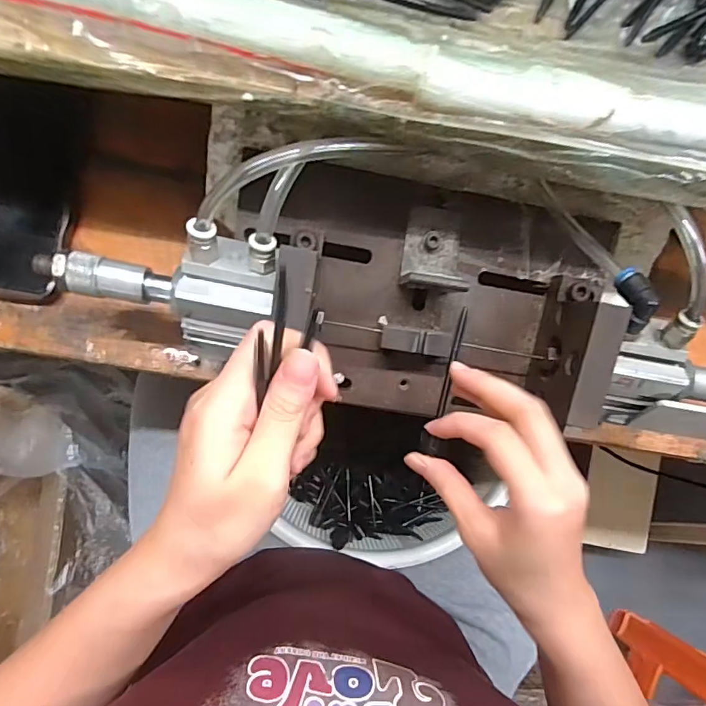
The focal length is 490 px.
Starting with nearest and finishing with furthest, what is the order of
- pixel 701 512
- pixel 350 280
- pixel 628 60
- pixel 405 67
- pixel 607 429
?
1. pixel 405 67
2. pixel 628 60
3. pixel 350 280
4. pixel 607 429
5. pixel 701 512

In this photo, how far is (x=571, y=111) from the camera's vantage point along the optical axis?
0.251 metres

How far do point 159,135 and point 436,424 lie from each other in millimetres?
290

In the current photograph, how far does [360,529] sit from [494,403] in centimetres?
34.8

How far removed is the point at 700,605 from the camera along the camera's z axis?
1.129 meters

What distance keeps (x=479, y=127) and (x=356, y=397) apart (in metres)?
0.174

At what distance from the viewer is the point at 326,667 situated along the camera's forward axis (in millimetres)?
234

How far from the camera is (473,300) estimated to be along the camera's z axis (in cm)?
34.0

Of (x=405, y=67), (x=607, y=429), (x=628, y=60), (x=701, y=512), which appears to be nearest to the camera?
(x=405, y=67)

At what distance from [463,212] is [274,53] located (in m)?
0.143

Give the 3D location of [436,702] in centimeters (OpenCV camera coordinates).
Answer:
(4.4, 18.0, 22.1)

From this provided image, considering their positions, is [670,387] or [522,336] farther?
[522,336]

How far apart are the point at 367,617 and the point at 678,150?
337 millimetres

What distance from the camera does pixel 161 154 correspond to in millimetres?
388

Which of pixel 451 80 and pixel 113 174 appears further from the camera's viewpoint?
pixel 113 174

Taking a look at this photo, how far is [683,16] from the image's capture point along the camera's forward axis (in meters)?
0.275

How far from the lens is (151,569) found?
8.08 inches

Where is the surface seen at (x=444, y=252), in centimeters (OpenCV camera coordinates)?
(6.1, -6.0, 33.2)

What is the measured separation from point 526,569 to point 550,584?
0.048 feet

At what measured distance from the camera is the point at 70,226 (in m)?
0.361

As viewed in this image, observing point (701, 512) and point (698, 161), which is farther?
point (701, 512)

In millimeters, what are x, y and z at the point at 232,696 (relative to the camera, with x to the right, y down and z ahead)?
(-56, 163, 206)

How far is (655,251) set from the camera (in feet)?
1.199
